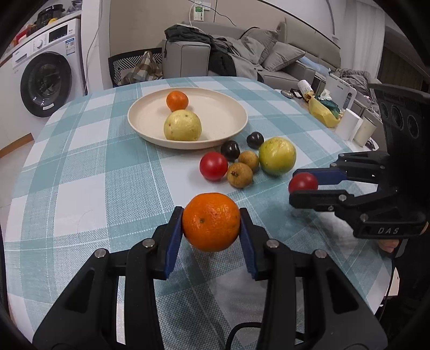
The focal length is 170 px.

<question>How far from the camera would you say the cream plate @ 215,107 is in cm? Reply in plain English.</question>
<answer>From the lens, the cream plate @ 215,107 is about 30.9 cm away.</answer>
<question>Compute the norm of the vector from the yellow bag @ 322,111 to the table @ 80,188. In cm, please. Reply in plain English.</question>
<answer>A straight line from the yellow bag @ 322,111 to the table @ 80,188 would be 82.3 cm long.</answer>
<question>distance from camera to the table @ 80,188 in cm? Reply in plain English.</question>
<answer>The camera sees the table @ 80,188 at a depth of 15.1 cm.</answer>
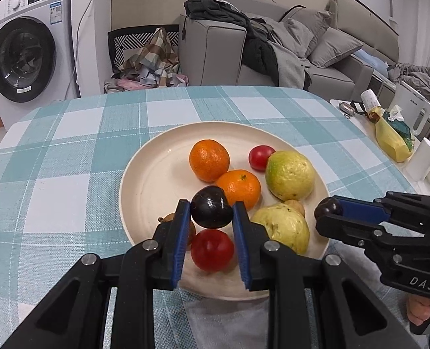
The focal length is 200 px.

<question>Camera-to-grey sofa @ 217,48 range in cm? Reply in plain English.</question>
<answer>Seen from the camera, the grey sofa @ 217,48 lies at a depth of 77.6 cm.</answer>
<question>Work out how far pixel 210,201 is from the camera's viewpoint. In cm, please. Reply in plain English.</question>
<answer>Pixel 210,201 is at a depth of 11.9 cm.</answer>
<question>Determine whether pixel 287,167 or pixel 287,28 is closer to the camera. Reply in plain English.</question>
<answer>Comparing pixel 287,167 with pixel 287,28, the nearer to the camera is pixel 287,167.</answer>
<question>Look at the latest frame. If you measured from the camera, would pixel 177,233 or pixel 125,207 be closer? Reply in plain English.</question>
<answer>Weighing pixel 177,233 against pixel 125,207 for camera distance, the nearer is pixel 177,233.</answer>
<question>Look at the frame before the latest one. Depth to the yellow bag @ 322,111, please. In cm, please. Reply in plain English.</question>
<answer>The yellow bag @ 322,111 appears at a camera distance of 57.6 cm.</answer>
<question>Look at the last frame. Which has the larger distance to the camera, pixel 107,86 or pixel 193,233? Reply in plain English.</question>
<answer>Between pixel 107,86 and pixel 193,233, the more distant from the lens is pixel 107,86.</answer>
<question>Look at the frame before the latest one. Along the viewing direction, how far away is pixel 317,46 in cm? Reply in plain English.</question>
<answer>Pixel 317,46 sits 180.5 cm from the camera.</answer>
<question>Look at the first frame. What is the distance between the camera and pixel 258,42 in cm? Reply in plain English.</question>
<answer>Pixel 258,42 is at a depth of 118.6 cm.</answer>
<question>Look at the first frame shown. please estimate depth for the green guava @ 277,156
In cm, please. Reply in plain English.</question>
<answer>Seen from the camera, the green guava @ 277,156 lies at a depth of 18.0 cm.</answer>
